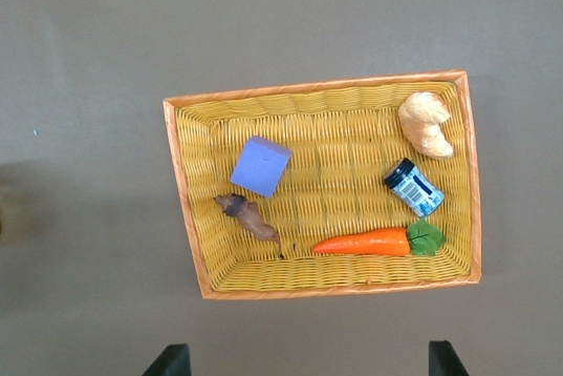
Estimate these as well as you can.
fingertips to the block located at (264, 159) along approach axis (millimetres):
380
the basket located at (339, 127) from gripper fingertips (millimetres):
449
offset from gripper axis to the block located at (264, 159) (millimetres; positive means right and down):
[-81, -70]
